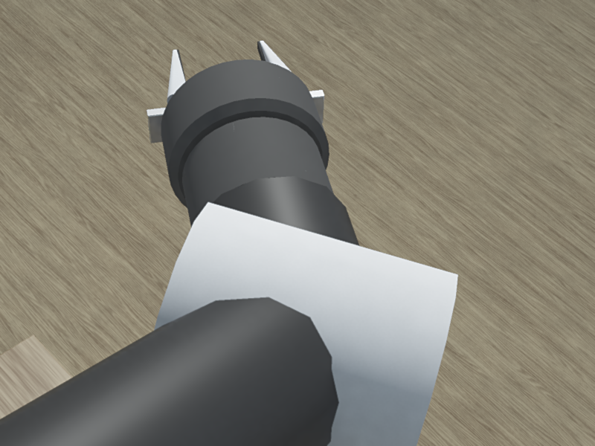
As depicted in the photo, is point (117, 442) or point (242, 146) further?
point (242, 146)

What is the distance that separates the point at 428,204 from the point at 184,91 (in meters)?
1.664

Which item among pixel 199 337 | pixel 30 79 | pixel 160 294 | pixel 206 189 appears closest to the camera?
pixel 199 337

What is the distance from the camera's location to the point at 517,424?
1866 millimetres

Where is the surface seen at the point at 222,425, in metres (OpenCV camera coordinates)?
(-0.025, 0.067, 0.359)

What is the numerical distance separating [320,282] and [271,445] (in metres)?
0.076

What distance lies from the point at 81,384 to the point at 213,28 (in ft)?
7.082

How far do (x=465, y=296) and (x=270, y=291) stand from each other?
5.411ft

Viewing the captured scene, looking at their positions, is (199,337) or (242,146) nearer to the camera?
(199,337)

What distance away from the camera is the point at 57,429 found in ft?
1.064

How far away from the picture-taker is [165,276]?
1.975 metres

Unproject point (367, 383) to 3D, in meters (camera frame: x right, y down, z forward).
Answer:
(0.027, 0.061, 0.414)

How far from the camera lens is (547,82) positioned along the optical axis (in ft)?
8.150

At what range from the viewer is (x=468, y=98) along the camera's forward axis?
2411 millimetres

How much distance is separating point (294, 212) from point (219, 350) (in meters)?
0.107

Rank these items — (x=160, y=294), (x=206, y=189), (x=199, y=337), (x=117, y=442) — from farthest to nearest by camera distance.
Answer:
(x=160, y=294)
(x=206, y=189)
(x=199, y=337)
(x=117, y=442)

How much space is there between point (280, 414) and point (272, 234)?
0.293ft

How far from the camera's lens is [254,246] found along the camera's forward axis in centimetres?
43.6

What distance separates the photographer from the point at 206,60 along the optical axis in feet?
7.801

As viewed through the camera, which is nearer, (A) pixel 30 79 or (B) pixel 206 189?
(B) pixel 206 189

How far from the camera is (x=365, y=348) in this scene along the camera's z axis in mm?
417

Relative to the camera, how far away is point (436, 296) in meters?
0.432

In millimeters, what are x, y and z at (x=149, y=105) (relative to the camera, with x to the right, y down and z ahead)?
(-307, -245, 2262)
